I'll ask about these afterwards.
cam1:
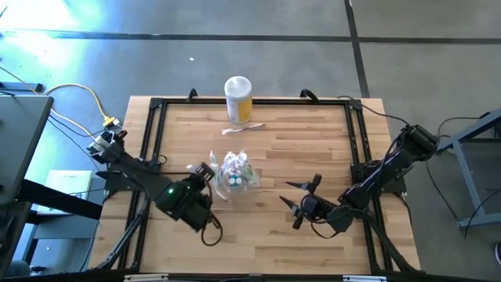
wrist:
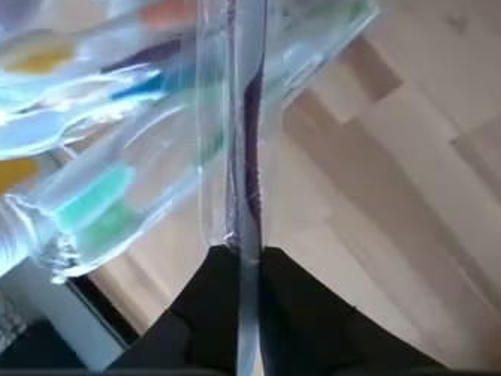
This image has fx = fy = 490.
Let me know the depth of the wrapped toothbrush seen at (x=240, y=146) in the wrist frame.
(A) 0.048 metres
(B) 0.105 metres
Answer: B
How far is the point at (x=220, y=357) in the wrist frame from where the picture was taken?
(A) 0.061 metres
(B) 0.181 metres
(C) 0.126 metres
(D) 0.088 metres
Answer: A
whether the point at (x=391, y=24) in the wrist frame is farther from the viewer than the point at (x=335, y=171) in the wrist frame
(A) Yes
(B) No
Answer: B
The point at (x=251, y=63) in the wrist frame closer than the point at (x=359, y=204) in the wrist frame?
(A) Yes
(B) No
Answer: A
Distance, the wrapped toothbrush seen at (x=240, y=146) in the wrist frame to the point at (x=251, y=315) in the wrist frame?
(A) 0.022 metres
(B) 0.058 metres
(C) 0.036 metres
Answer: C
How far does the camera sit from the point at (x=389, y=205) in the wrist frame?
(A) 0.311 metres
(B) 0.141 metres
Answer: A
